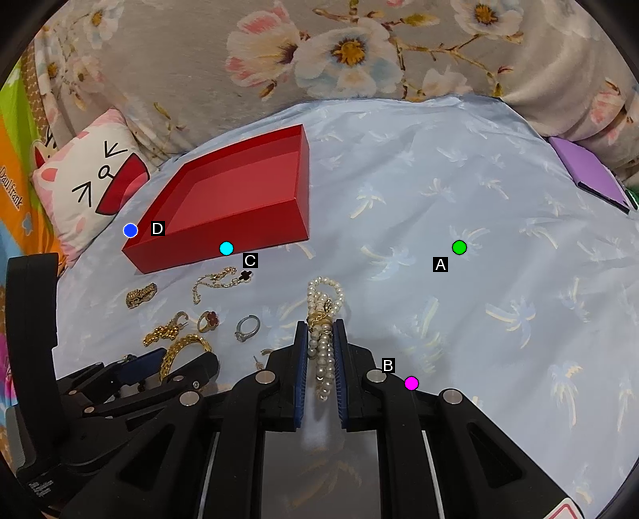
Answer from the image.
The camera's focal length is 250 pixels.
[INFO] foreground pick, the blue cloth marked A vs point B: Point B
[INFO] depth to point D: 15.3 in
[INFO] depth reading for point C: 9.9 in
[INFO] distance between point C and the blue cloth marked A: 9.2 in
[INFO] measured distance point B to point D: 20.9 in
